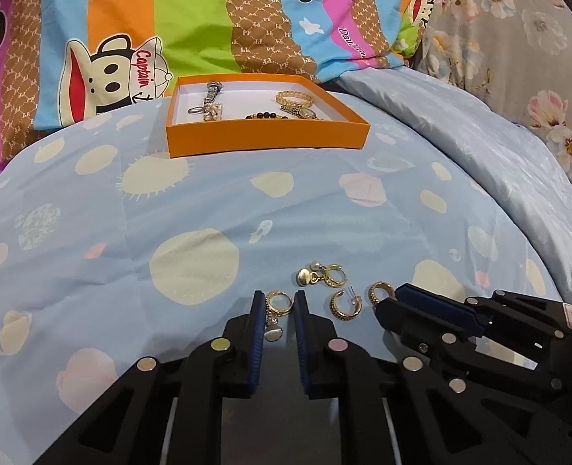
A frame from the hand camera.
Seen from the camera, of point [328, 30] and point [400, 76] the further one is point [400, 76].
The depth of point [141, 50] minus the depth of point [376, 223] comes out to 10.5 centimeters.
The photo places point [301, 360] at a depth of 8.0 centimeters.
Seen from the camera, point [224, 356] lies at a depth of 7.2 centimeters.
